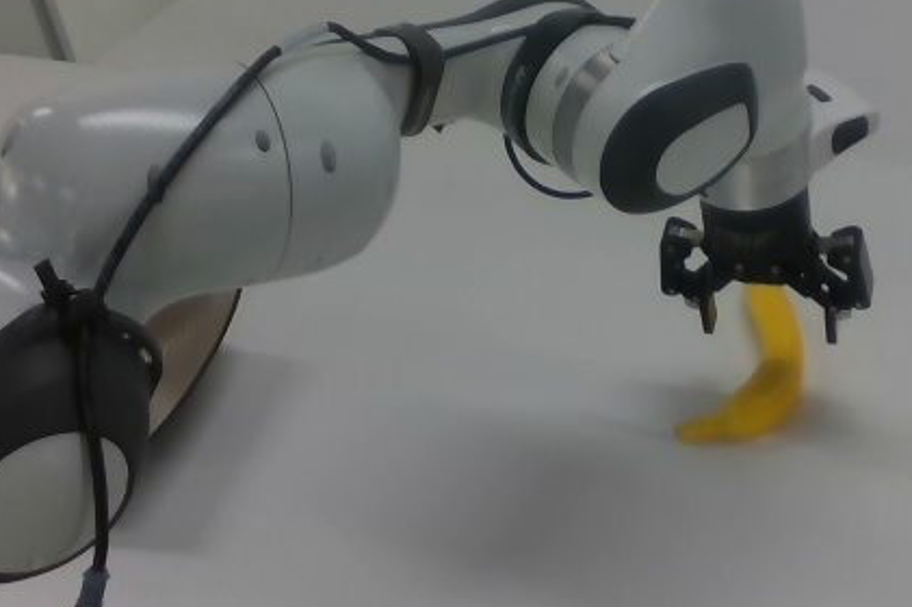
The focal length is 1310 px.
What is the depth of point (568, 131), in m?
0.76
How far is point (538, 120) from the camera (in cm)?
78.1
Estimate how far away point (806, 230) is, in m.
0.90
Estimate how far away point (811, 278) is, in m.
0.94
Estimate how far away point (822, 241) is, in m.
0.92
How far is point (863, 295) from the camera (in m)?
0.92
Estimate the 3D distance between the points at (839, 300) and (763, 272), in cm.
5.9
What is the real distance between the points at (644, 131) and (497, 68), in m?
0.12
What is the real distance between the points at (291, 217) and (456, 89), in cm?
22.1
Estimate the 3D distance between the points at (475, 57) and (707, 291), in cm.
28.7
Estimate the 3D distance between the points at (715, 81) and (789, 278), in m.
0.23
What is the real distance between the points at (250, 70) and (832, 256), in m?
0.47
